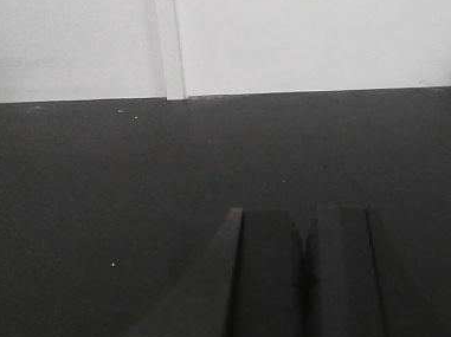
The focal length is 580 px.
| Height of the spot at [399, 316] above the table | 20 centimeters |
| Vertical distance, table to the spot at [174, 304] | 20 centimeters |
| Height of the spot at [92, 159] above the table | 0 centimeters |
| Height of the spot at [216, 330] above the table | 20 centimeters |
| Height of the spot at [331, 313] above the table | 20 centimeters |
